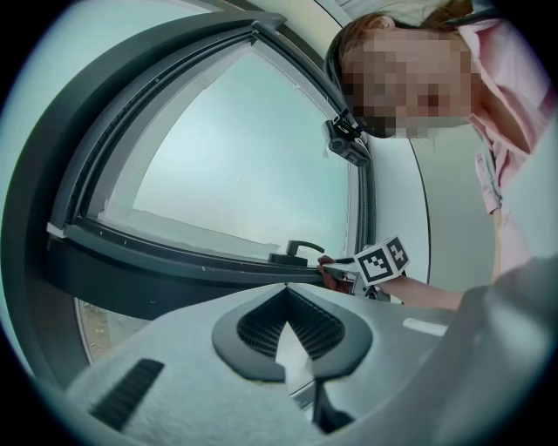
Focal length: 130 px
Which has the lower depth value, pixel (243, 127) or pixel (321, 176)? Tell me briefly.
Going with pixel (243, 127).

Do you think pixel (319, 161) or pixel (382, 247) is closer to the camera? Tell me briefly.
The nearer one is pixel (382, 247).

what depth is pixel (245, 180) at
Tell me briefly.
I'd estimate 28.4 centimeters.

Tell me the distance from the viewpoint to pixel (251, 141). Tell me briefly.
I'd estimate 29.7 centimeters.

